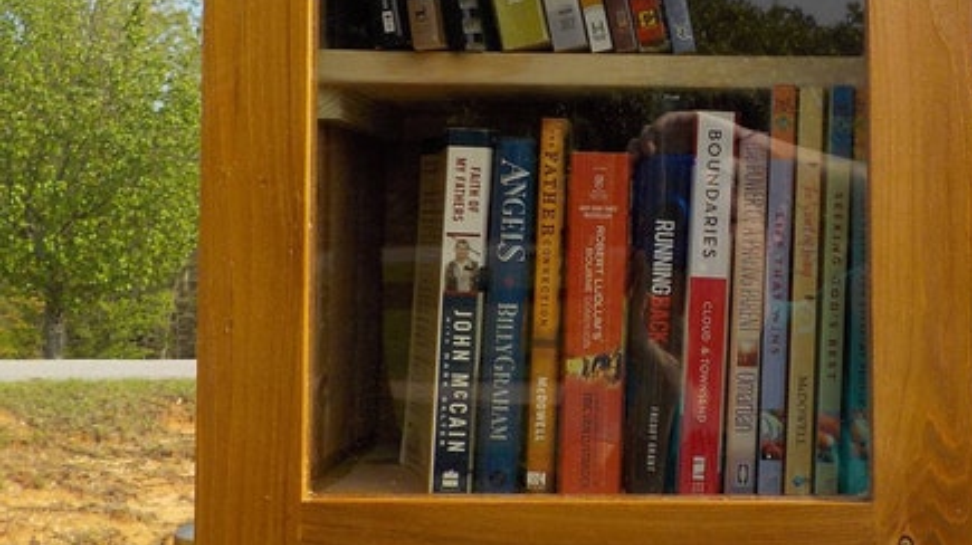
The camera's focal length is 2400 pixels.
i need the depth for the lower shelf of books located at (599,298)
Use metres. 1.438 metres.
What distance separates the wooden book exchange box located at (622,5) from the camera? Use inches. 58.3 inches.
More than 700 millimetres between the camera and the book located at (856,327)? Yes.
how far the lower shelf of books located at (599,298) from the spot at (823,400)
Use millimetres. 146 millimetres.
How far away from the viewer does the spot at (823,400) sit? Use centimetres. 141.3 centimetres.
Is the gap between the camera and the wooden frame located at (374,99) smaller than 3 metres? Yes.
